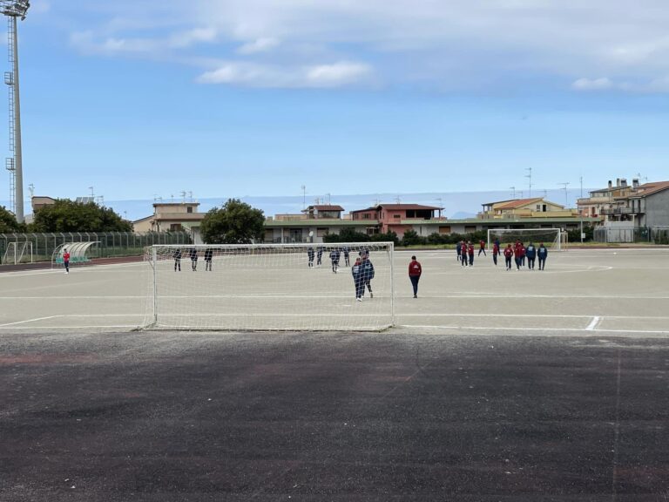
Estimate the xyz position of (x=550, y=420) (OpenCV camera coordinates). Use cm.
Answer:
(251, 197, 793)

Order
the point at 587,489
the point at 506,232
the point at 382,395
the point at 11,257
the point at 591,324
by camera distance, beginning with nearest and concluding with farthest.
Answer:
the point at 587,489 < the point at 382,395 < the point at 591,324 < the point at 11,257 < the point at 506,232

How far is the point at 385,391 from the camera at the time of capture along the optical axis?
9.45m

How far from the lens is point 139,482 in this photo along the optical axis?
6.16 m

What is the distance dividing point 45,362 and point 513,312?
39.5 ft

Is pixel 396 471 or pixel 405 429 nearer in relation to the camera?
pixel 396 471

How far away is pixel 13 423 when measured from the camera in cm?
817

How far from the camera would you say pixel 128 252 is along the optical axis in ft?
206

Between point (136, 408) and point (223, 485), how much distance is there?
314cm

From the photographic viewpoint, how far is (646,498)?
18.5 feet

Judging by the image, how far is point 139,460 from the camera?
6.76 m

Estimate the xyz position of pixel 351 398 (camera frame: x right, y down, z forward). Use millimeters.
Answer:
(226, 1966, 9102)

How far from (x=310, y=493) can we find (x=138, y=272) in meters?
37.4

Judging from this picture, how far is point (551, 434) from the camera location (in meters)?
7.41

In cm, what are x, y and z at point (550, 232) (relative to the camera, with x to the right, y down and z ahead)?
(2253, -196, 7144)

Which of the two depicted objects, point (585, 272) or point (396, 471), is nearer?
point (396, 471)

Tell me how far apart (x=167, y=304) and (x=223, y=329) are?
20.7 ft

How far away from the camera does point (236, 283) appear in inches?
1136

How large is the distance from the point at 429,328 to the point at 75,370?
25.9 feet

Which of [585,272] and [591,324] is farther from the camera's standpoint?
[585,272]

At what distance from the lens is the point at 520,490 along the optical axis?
586 cm

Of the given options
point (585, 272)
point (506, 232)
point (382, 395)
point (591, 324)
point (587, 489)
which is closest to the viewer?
point (587, 489)

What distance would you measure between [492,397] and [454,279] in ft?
77.5
